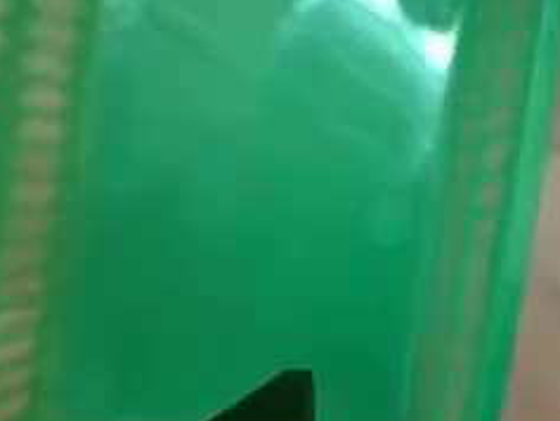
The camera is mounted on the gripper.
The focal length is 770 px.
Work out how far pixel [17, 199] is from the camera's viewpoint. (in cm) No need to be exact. roughly 18 cm
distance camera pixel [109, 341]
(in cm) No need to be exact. roughly 20 cm
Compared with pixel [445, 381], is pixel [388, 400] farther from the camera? yes
